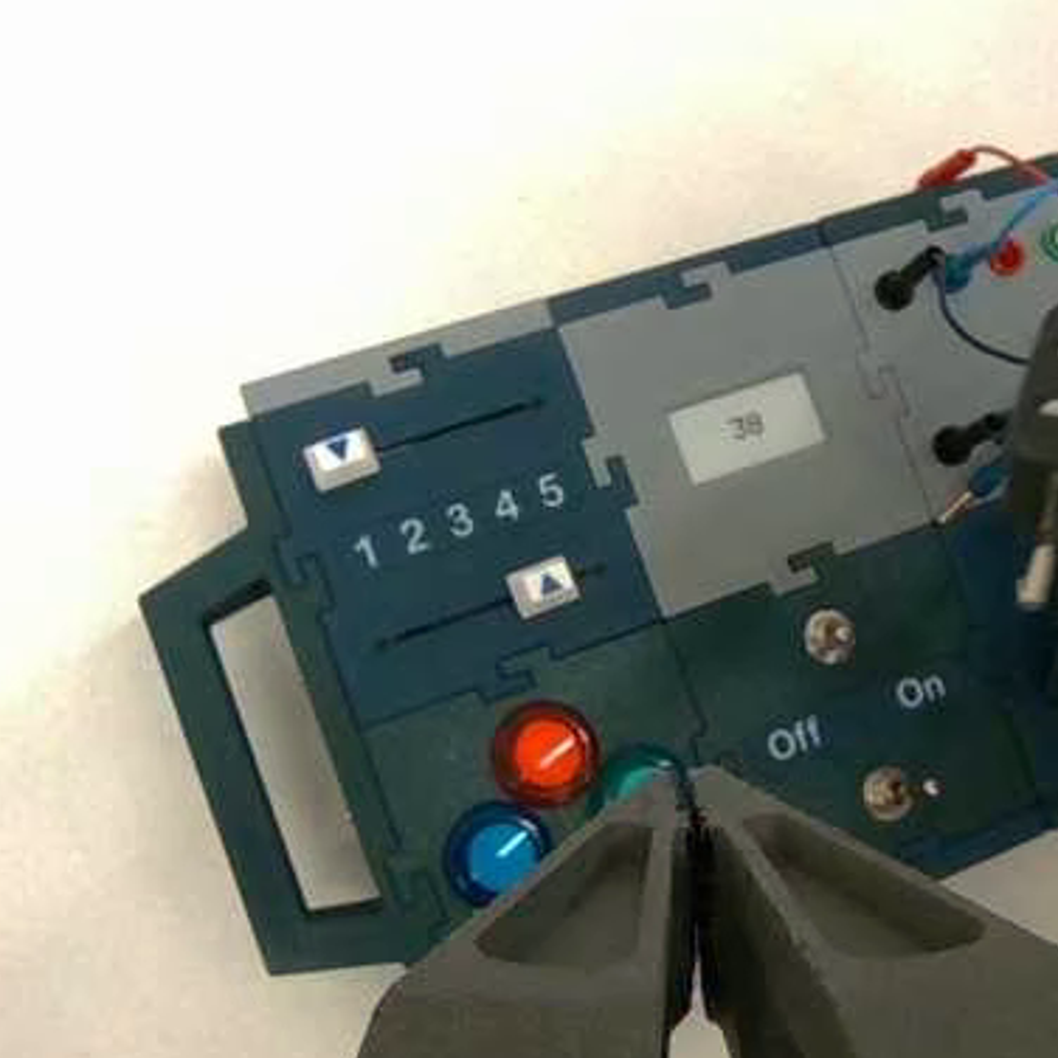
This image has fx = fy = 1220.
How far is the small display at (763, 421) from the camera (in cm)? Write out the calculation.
Real size ≈ 4.8 cm
Edges: (680, 450), (813, 405)
Size in the image = √((813 − 680)² + (450 − 405)²) = 140 px
Depth = focal length × real size ÷ size in the image = 1220 × 4.8 ÷ 140 = 41.8 cm
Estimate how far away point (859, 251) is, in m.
0.41
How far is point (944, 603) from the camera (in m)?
0.40
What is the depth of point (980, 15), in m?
0.54
